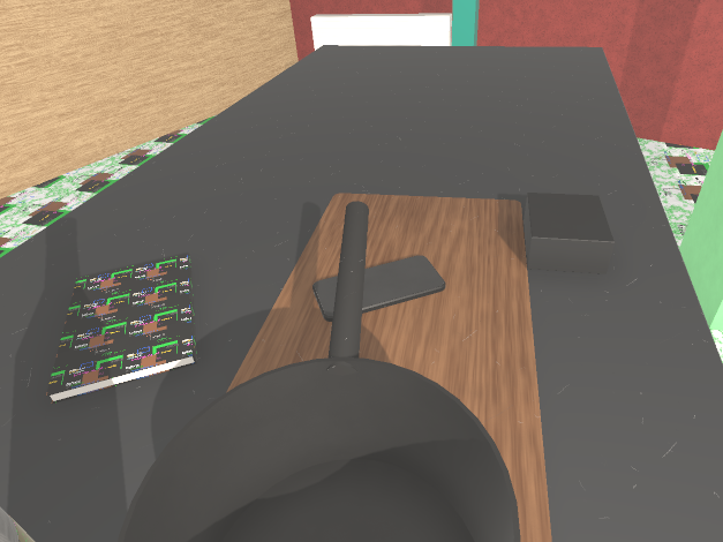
Operator: Work out how far the book seen at (x=126, y=328) is from the camera's viewpoint. Measure in centimetres. Return JSON.
Robot: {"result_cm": 53.9}
Operator: Which is the more faraway one, the phone seen at (x=385, y=285) or the spot at (x=352, y=366)? Return JSON.
Robot: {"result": "phone seen at (x=385, y=285)"}
Operator: Need the farther of the spot at (x=168, y=239) and the spot at (x=221, y=338) from the camera. Return JSON.
Robot: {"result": "spot at (x=168, y=239)"}
